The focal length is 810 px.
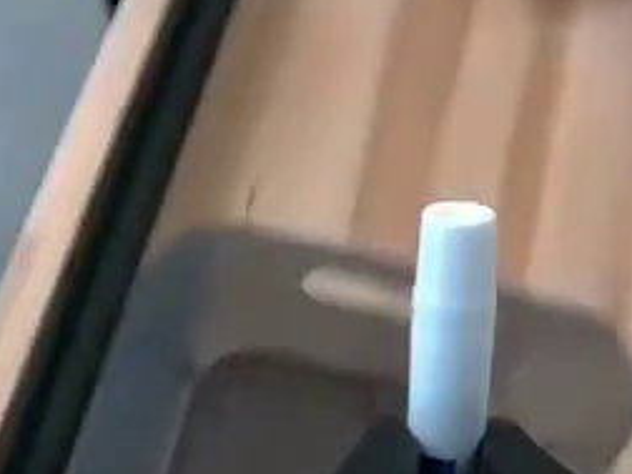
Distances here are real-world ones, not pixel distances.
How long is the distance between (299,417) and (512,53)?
0.175m

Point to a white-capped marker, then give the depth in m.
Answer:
(450, 342), 0.089 m

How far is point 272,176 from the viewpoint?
31.2cm

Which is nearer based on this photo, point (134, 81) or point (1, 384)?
point (1, 384)

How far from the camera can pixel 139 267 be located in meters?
0.293

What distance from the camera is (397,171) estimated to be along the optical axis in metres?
0.314

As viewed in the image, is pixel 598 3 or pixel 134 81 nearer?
pixel 134 81

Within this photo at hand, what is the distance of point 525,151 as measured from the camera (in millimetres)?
319

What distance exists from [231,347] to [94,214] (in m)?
0.069

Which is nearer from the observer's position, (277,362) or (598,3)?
(277,362)

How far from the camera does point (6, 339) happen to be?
0.903 feet

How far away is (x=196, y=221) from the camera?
0.304m

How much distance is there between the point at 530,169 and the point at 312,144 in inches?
3.36

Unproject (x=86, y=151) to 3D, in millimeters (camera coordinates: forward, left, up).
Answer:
(307, 82, 30)

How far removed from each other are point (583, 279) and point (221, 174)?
14.1cm

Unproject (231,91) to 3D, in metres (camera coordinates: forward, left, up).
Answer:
(0.327, 0.032, 0.055)

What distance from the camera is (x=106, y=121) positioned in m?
0.311

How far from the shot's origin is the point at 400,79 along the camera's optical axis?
1.087 ft
